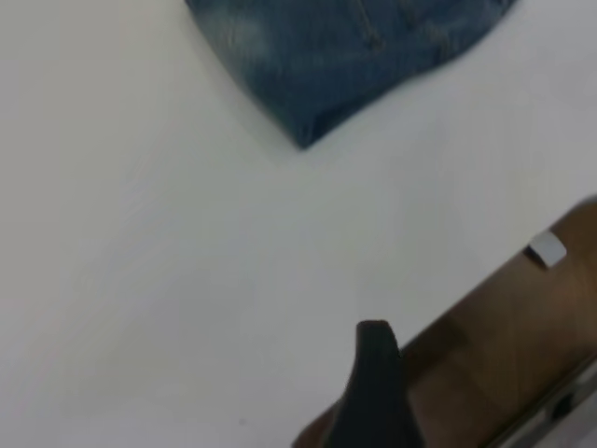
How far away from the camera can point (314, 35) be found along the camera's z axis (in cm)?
58.6

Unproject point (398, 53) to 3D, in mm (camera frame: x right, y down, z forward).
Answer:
(95, -179, 582)

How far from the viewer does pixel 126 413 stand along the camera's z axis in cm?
47.5

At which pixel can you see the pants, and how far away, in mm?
(345, 48), 581 mm

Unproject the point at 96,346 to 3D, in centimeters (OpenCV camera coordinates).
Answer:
(-18.1, 10.1, 50.2)

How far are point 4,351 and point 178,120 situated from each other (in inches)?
10.72

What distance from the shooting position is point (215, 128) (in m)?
0.59

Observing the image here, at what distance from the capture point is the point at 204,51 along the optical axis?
0.63m

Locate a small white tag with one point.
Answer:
(548, 249)

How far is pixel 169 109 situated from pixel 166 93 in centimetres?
2.1

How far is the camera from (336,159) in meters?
0.57

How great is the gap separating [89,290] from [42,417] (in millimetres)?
112

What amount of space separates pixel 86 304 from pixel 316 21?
35.9cm

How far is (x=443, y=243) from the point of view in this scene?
0.53 metres

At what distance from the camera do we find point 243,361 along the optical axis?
488 mm

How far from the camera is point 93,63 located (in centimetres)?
63.4
